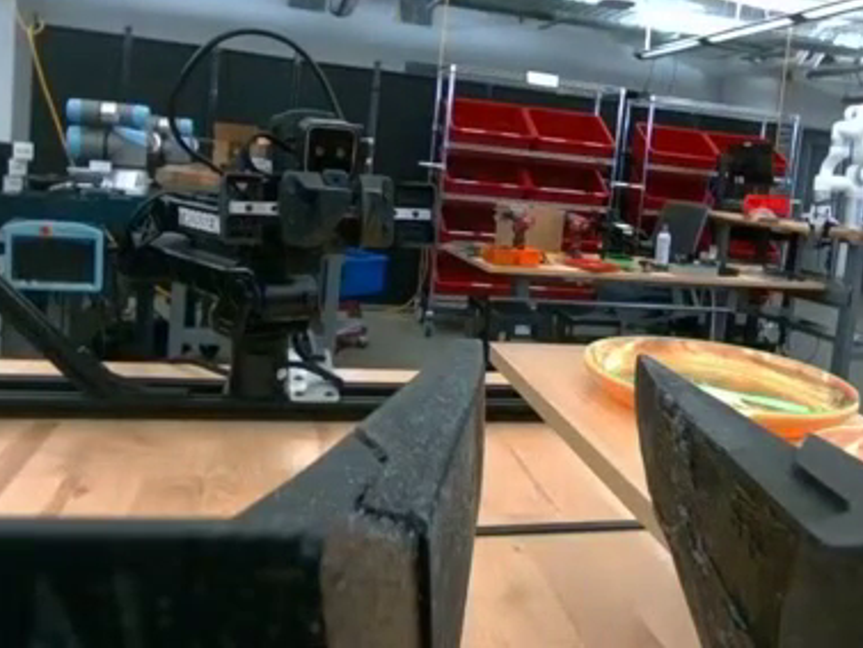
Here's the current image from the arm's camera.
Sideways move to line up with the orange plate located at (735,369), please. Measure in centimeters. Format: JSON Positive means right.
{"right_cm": 16.0}
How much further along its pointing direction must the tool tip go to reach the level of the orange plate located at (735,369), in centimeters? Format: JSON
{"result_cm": 33.4}
